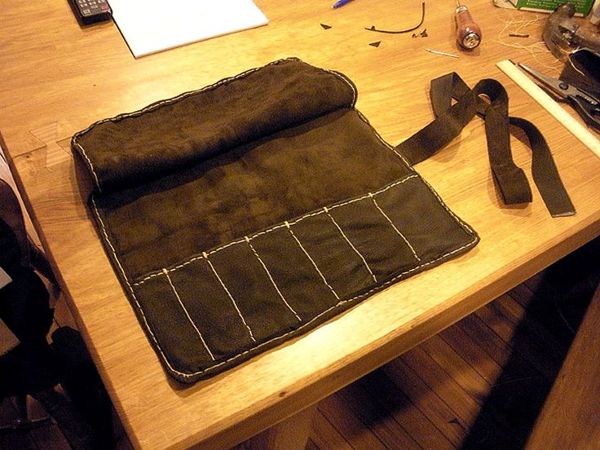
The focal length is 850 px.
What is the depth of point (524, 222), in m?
1.082
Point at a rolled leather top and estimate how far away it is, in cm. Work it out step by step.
Pixel: (209, 122)
Edge pixels: (86, 161), (346, 78)
Size in pixels = sqrt((346 - 86)^2 + (161 - 78)^2) = 273 px
True size: about 35.0 cm
Distance from the camera = focal length * true size / size in pixels = 850 * 35.0 / 273 = 109.0 cm
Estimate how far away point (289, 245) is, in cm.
100.9
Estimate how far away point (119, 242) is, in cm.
99.4
